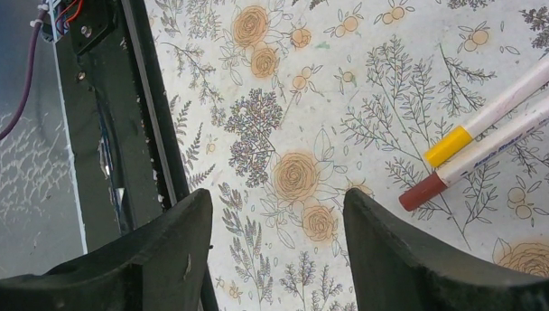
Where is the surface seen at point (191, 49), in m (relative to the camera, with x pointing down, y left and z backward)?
(-0.107, 0.083, -0.392)

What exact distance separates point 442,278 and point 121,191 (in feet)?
1.311

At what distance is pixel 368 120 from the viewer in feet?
0.945

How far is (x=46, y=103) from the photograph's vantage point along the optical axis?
0.514 metres

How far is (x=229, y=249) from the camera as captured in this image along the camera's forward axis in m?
0.338

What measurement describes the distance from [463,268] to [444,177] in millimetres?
187

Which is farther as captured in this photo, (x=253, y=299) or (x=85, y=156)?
(x=85, y=156)

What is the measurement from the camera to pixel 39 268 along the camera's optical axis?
0.474 meters

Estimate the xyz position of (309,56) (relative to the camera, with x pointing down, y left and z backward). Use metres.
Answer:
(-0.082, -0.029, -0.321)

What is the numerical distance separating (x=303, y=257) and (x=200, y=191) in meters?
0.181

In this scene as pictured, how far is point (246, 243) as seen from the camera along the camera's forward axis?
33.0 cm

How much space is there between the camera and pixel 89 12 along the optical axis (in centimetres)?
47.7

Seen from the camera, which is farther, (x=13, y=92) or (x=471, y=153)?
(x=13, y=92)

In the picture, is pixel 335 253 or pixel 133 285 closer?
pixel 133 285

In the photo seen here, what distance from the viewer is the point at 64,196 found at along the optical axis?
0.465 m

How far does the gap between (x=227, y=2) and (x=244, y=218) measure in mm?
206

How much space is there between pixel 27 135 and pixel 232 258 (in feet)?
1.230

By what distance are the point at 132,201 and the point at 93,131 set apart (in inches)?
4.18

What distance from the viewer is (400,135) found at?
275mm

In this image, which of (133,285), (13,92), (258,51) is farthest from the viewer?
(13,92)

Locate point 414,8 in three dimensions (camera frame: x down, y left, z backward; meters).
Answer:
(-0.107, -0.102, -0.281)

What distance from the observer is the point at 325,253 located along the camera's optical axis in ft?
0.961

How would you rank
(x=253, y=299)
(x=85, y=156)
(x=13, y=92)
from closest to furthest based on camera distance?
(x=253, y=299)
(x=85, y=156)
(x=13, y=92)
